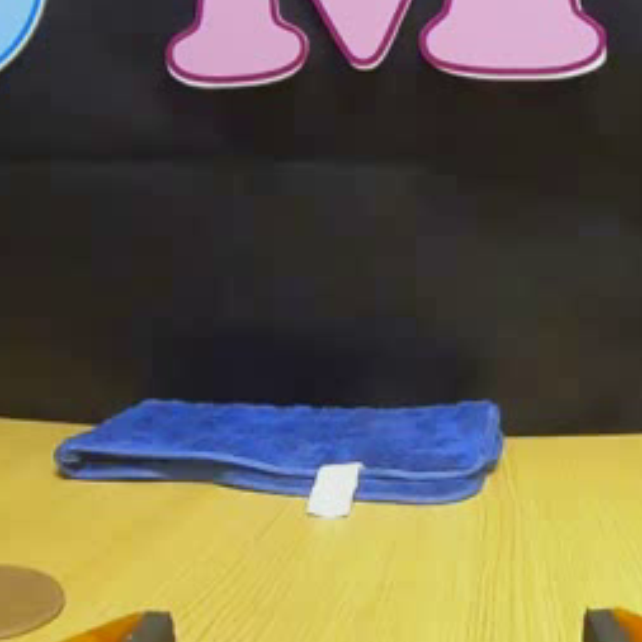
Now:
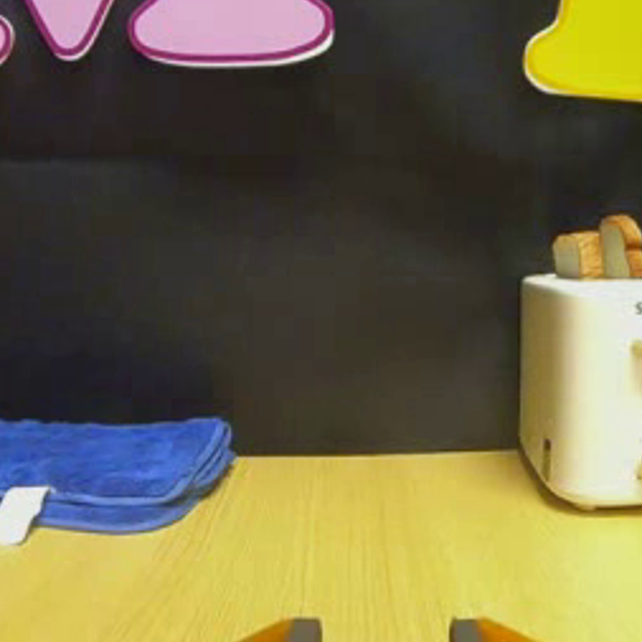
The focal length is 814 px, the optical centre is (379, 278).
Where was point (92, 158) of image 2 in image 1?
[378, 161]
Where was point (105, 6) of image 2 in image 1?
[396, 20]
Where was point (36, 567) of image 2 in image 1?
[372, 535]
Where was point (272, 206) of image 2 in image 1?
[548, 207]
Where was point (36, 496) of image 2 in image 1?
[350, 472]
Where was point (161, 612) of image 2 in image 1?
[515, 566]
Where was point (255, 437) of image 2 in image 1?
[517, 419]
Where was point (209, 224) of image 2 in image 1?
[490, 223]
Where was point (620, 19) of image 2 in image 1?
out of view
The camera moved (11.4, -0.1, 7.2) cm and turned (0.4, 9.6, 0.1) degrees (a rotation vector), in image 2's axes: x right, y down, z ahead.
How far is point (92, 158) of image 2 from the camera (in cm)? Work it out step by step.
In image 1: (378, 161)
Lens distortion: too large to triangulate
Estimated depth: about 61.0 cm
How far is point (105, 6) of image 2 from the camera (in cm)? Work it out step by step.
In image 1: (396, 20)
Lens distortion: too large to triangulate
Estimated depth: about 57.5 cm
